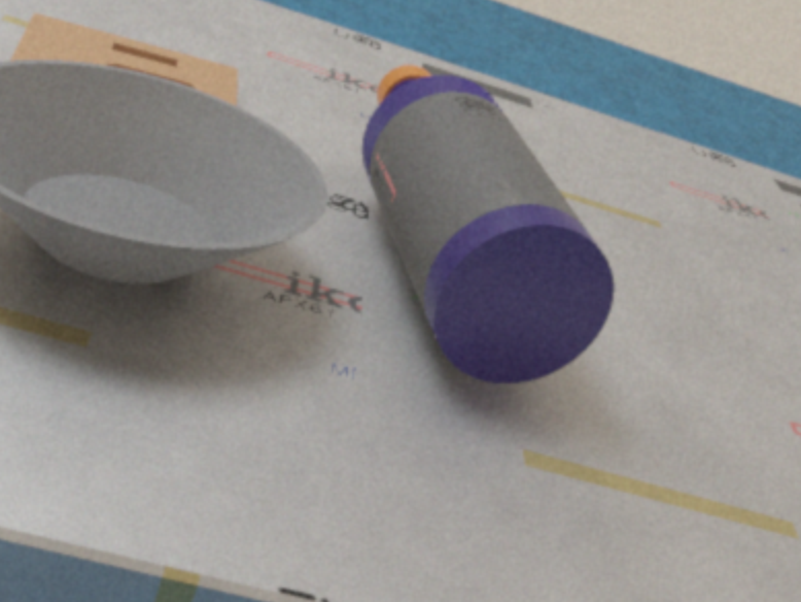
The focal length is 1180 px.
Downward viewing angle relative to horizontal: 28 degrees
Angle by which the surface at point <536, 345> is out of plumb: 0 degrees
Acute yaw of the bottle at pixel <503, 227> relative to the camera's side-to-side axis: 77 degrees
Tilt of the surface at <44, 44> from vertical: 90 degrees
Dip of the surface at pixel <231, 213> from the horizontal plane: 44 degrees
